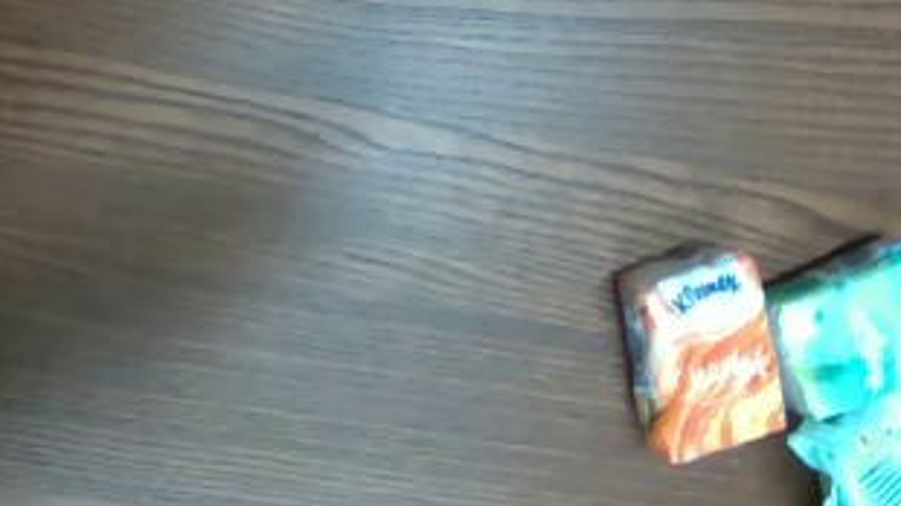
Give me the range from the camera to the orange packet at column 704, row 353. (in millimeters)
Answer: 362
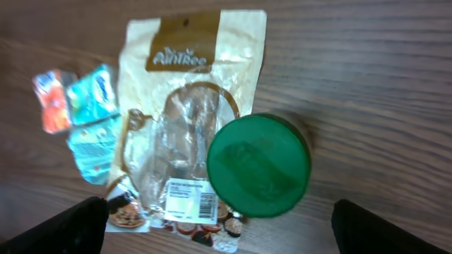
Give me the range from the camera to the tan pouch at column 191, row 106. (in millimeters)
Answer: 218
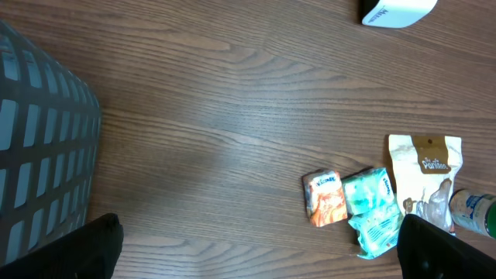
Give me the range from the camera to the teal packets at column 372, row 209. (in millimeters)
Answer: 380
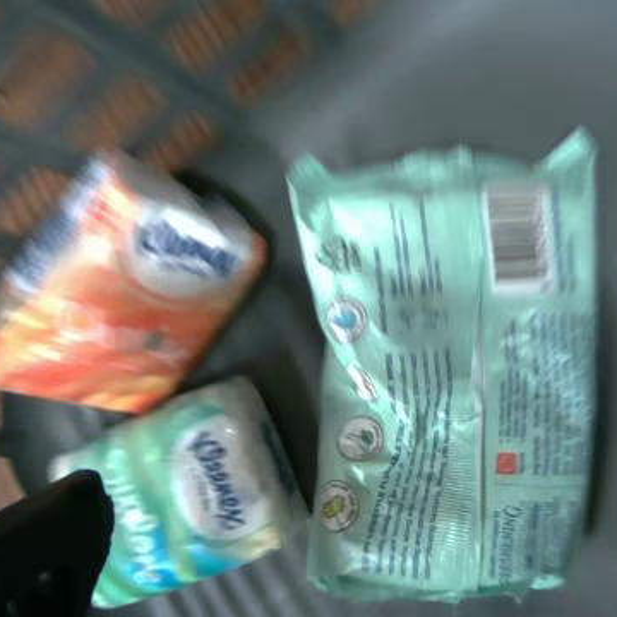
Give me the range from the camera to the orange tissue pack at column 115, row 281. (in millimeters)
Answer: 147
